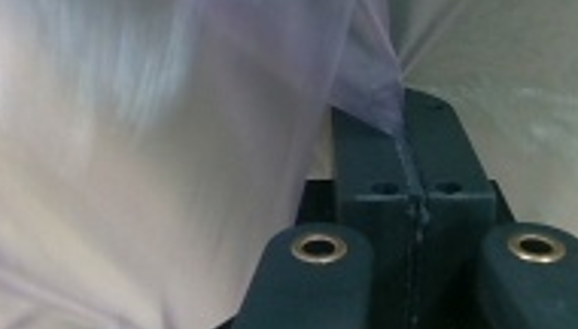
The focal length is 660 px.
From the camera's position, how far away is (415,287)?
0.09 metres

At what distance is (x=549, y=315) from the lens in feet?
0.21

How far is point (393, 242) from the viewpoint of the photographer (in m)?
0.08

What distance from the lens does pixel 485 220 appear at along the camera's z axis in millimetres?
83

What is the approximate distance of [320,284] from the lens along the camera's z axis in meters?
0.07
